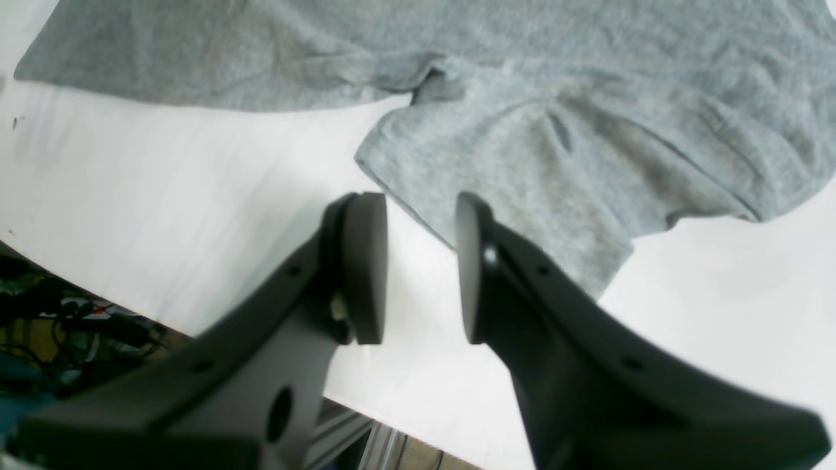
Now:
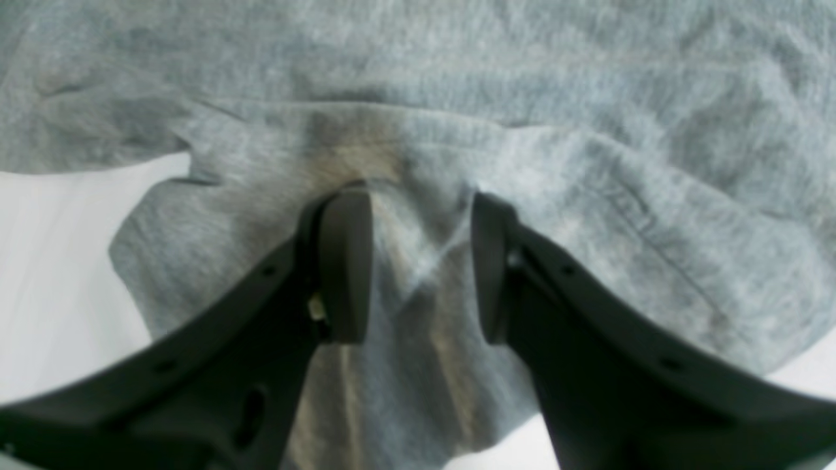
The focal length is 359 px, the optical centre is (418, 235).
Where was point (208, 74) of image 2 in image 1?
[425, 54]
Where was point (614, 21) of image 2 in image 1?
[673, 41]
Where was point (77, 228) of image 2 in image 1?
[305, 154]
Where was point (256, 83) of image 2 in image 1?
[460, 60]
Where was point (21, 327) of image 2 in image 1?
[254, 223]
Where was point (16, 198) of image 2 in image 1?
[245, 135]
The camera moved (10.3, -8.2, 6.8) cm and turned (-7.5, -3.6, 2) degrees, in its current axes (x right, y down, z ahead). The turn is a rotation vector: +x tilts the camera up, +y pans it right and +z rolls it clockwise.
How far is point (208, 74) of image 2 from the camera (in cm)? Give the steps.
In image 1: (425, 54)
Lens distortion: small
Without the rotation = (425, 54) rotated by (7.5, 3.6, -2) degrees = (441, -11)
Parallax in x = 441 - 208 = 233 px
Pixels from centre = 441 - 418 = 23 px
Depth = (focal length × move right - pixels from centre × move ahead) / parallax = (359 × 10.3 - 23 × 6.8) / 233 = (3697.7 - 156.4) / 233 = 3541.3 / 233 = 15.2 cm
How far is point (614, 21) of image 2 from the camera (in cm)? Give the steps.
In image 1: (673, 41)
Lens distortion: small
Without the rotation = (673, 41) rotated by (7.5, 3.6, -2) degrees = (725, -48)
Parallax in x = 725 - 614 = 111 px
Pixels from centre = 725 - 418 = 307 px
Depth = (focal length × move right - pixels from centre × move ahead) / parallax = (359 × 10.3 - 307 × 6.8) / 111 = (3697.7 - 2087.6) / 111 = 1610.1 / 111 = 14.5 cm
